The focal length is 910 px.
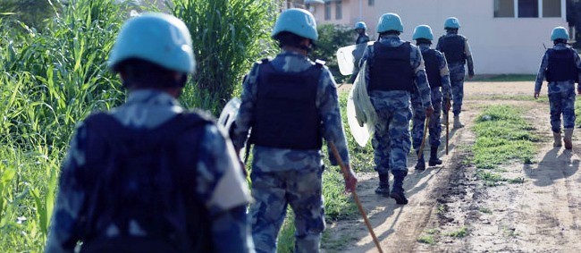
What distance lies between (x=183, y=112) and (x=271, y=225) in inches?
108

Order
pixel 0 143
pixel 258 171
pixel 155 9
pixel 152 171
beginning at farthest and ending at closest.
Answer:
1. pixel 155 9
2. pixel 0 143
3. pixel 258 171
4. pixel 152 171

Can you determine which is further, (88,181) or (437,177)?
(437,177)

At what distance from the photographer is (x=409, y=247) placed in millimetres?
7602

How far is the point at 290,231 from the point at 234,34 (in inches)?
161

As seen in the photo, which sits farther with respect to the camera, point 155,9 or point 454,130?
point 454,130

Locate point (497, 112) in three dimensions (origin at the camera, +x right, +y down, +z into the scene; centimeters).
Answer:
(411, -28, 1816)

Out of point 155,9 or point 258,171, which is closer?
point 258,171

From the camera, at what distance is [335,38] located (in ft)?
119

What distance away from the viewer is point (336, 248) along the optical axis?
7.54 m

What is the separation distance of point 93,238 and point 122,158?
11.7 inches

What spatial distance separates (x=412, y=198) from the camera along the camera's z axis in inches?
386

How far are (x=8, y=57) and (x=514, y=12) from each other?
2830 cm

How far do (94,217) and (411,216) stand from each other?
20.5 ft

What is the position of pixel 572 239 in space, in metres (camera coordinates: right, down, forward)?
(2.41, 0.96, 7.80)

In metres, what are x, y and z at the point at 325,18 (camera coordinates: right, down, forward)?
(2.08, -6.36, 53.81)

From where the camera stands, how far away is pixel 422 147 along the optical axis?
11.5 metres

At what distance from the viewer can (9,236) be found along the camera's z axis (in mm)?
5883

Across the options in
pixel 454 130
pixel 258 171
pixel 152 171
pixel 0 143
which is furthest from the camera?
pixel 454 130

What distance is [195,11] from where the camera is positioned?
11156 mm

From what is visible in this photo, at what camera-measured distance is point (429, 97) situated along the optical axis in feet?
33.6

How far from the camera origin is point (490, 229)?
822 centimetres

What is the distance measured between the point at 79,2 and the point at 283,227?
13.2 feet
